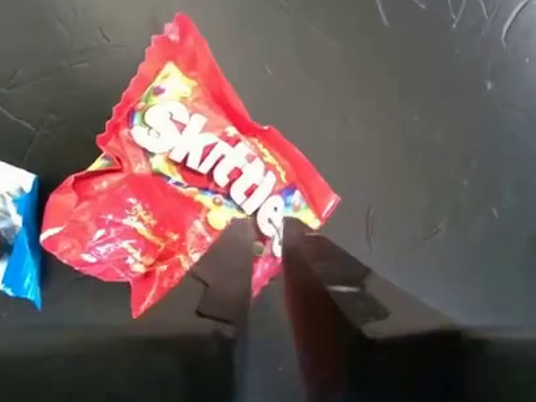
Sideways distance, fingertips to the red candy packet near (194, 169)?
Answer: 1.8cm left.
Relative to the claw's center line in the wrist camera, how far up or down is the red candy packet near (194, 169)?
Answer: 2.0cm up.
